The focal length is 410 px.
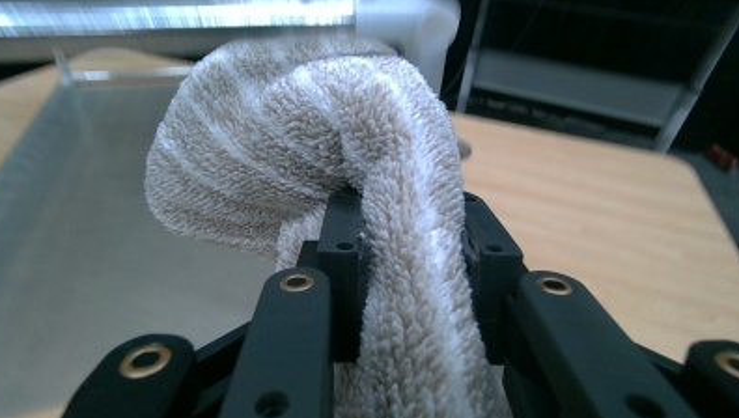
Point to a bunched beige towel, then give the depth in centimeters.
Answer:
(338,142), 9.7 centimeters

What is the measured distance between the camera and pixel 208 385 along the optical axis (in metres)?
0.064

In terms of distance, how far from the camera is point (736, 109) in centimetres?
158.6

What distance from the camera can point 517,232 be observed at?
1.084ft

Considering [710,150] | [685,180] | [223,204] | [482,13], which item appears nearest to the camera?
[223,204]

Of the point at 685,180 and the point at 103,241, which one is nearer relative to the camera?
the point at 103,241

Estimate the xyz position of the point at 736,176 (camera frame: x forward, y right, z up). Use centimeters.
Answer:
(164.1, 149.5, 13.3)

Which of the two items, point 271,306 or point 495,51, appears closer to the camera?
point 271,306

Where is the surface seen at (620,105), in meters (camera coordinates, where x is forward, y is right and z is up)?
(1.470, 0.917, 0.379)

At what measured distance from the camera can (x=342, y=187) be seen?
104mm

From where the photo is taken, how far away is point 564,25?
1.513m

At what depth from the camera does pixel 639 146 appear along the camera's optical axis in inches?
59.64

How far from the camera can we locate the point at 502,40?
157.3cm

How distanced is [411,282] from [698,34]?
67.65 inches

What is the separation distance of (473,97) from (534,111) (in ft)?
0.805

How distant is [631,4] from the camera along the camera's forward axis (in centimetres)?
139.0

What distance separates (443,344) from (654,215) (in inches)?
14.73

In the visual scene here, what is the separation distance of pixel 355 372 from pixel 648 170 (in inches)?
18.00
